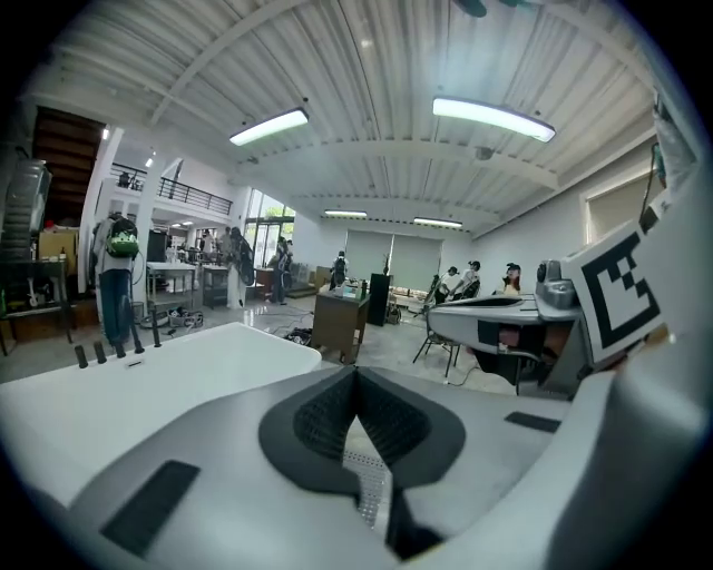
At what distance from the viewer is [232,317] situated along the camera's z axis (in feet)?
8.193

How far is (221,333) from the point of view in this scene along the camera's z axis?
0.869 metres

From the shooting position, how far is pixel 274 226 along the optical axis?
4.554m

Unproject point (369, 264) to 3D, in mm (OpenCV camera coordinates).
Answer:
(442, -646, 4771)

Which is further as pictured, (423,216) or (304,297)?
(304,297)

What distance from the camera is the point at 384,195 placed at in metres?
3.627

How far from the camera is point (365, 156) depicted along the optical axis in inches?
86.19

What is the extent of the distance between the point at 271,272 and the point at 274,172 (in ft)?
7.587

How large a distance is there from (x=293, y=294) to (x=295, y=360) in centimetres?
420.2

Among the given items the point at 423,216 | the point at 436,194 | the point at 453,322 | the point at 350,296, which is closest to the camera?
the point at 453,322

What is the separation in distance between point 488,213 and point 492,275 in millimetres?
1497

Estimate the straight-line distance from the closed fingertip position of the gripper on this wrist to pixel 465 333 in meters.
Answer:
0.083

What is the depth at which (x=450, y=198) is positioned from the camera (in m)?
3.103

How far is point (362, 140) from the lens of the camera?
194.1 centimetres

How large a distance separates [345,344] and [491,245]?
4.418 meters

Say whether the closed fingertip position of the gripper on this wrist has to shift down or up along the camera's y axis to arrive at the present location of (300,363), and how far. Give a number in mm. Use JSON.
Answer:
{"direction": "down", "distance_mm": 339}

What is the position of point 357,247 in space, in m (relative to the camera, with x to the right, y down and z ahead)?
(0.091, -1.133, 4.769)

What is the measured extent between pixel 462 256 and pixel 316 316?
4594mm

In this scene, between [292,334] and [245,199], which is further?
[245,199]

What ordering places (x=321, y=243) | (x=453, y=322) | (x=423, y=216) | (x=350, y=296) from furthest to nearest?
1. (x=321, y=243)
2. (x=423, y=216)
3. (x=350, y=296)
4. (x=453, y=322)

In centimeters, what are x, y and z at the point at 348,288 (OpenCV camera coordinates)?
(-6.2, 2.3, 181.0)

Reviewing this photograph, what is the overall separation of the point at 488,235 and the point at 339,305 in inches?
182.26

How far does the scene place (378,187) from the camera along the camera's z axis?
332.7 cm

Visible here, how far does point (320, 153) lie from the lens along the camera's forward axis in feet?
7.602

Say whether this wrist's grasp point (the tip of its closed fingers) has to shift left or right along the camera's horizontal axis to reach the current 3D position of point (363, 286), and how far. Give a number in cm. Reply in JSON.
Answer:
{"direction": "right", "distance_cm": 10.5}

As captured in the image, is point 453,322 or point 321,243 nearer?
point 453,322

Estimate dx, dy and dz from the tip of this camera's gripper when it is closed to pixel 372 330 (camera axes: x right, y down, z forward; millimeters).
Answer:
(339, 749, 2928)
